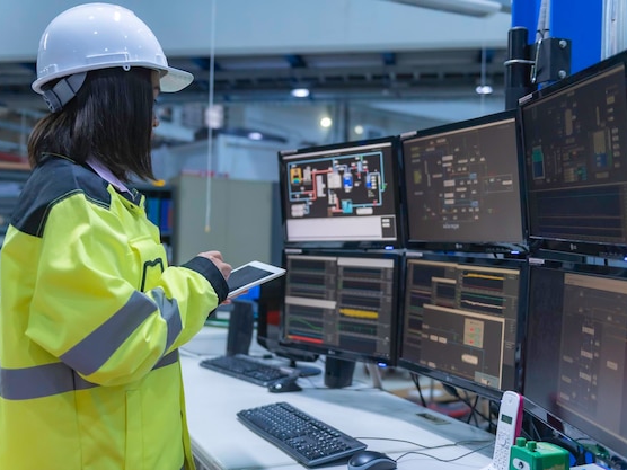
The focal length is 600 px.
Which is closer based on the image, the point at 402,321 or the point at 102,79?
the point at 102,79

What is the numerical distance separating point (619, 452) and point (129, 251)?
0.89 m

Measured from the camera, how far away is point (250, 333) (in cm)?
259

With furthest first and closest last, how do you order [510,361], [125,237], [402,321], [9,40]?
[9,40] > [402,321] > [510,361] > [125,237]

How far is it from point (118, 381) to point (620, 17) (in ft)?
4.35

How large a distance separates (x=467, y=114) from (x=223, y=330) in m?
3.87

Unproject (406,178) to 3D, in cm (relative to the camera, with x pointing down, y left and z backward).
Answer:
(-17, -28, -178)

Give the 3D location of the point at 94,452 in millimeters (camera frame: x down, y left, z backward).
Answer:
(396, 399, -1079)

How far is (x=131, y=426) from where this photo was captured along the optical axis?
1109 millimetres

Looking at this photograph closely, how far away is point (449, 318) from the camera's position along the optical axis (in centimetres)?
160

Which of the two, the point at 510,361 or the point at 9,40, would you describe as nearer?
the point at 510,361

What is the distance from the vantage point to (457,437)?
5.29 ft

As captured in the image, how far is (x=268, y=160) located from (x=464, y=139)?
545cm

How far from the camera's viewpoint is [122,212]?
3.63 ft

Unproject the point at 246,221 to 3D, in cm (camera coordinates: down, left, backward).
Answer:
(-10, 51, -452)

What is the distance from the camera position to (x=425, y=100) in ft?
15.4

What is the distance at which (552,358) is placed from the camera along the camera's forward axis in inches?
48.3

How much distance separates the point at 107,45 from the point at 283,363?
1.63m

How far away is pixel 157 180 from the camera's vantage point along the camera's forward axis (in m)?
1.26

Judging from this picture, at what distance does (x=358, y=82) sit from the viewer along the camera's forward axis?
431 cm

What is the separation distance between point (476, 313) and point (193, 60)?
2.84m

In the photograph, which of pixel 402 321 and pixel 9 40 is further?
pixel 9 40

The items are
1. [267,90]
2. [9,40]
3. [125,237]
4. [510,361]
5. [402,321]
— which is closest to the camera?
[125,237]
